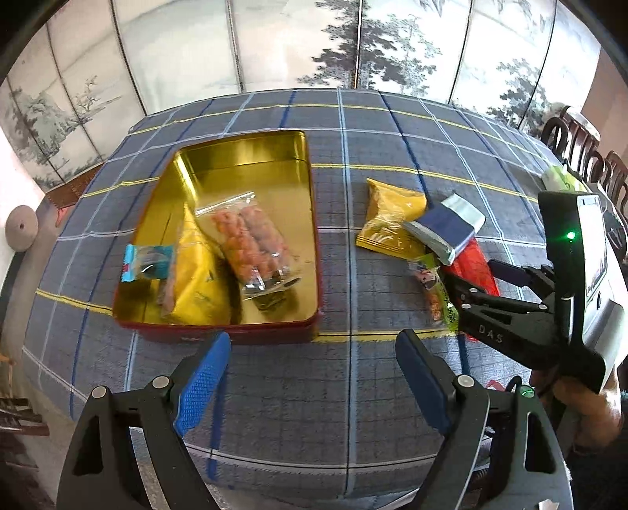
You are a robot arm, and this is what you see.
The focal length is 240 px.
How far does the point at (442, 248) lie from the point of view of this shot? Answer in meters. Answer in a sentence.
The point at (442, 248) lies at roughly 0.195 m from the camera.
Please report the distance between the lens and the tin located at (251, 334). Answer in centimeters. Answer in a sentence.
The tin located at (251, 334) sits 15.4 cm from the camera.
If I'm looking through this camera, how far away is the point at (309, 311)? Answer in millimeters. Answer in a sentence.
In camera coordinates, the point at (309, 311) has a depth of 201 mm.
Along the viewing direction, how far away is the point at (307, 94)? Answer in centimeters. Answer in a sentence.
Looking through the camera, the point at (307, 94) is about 44.3 cm away.
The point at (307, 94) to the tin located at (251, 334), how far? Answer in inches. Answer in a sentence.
Measured point to point, the point at (307, 94) and the tin located at (251, 334) are 20.5 in apart.
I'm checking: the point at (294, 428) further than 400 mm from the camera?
No.
